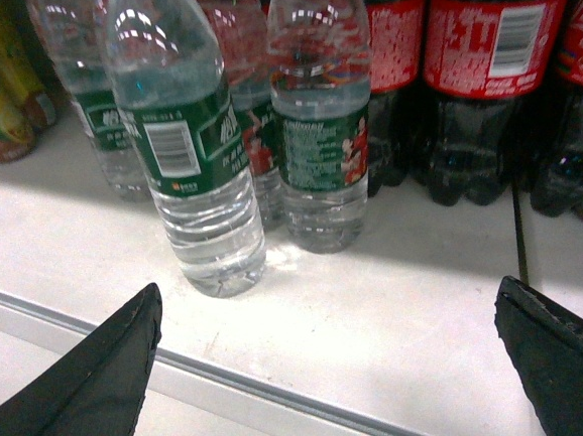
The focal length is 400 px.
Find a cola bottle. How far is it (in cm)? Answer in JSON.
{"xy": [496, 7], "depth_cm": 22.9}
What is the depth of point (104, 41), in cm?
18.8
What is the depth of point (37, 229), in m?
0.373
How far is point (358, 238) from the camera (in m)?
0.318
